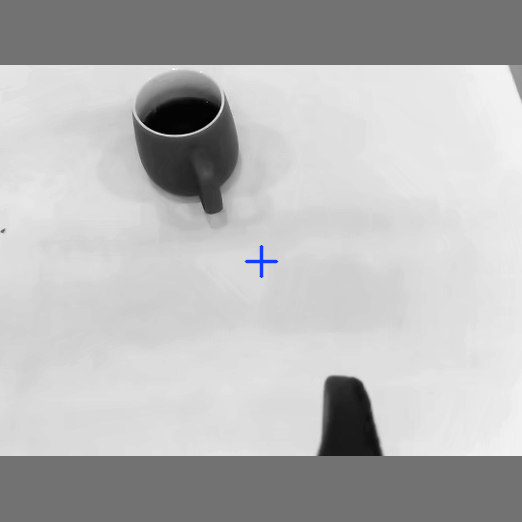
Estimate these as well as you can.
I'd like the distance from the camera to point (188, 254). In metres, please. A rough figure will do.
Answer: Estimated at 0.54m.
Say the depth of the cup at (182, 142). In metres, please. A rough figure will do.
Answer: 0.51m.
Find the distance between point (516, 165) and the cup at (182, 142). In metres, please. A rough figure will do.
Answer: Best guess: 0.34m.
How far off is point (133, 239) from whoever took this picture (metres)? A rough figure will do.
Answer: Close to 0.55m.
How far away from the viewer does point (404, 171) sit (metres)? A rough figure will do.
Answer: About 0.60m.
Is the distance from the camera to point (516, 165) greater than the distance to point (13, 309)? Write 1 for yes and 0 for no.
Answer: 1
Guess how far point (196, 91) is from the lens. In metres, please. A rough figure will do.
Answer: Its depth is about 0.57m.
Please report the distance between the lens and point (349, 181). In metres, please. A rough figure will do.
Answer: Roughly 0.59m from the viewpoint.
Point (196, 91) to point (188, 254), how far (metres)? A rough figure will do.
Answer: Around 0.16m, point to point.
